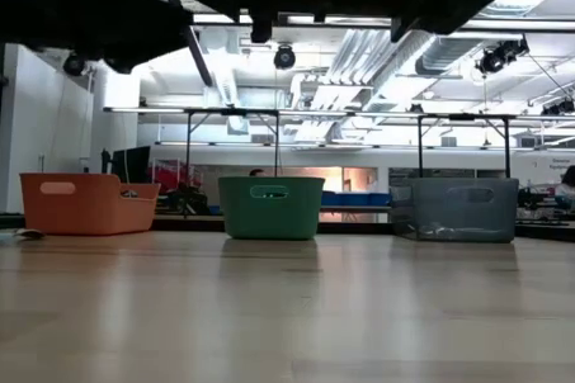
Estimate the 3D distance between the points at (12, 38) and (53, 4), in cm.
10.8
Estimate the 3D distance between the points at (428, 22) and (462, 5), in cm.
3.9
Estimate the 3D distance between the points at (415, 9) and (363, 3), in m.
0.04
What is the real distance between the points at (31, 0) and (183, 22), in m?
0.11
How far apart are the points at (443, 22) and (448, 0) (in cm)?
2.8
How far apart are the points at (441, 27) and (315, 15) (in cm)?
11.0
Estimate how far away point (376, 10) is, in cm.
33.9
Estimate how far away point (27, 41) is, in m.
0.34
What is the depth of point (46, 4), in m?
0.26
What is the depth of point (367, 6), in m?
0.34
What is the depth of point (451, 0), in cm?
32.4
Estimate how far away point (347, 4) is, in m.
0.33
